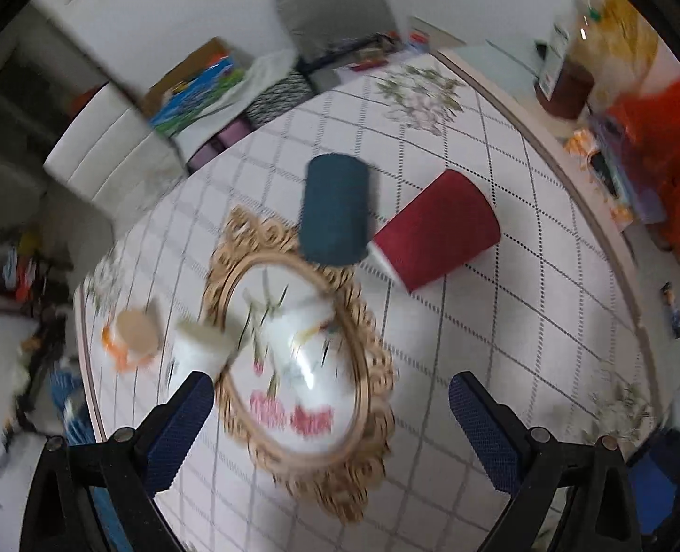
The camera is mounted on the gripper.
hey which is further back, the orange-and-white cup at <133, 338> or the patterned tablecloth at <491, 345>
orange-and-white cup

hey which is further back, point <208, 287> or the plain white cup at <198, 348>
point <208, 287>

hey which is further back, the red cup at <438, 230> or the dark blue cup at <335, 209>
dark blue cup

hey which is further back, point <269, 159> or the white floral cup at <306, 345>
point <269, 159>

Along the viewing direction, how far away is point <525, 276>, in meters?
0.269

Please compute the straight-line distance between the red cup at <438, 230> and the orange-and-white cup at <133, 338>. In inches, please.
15.4

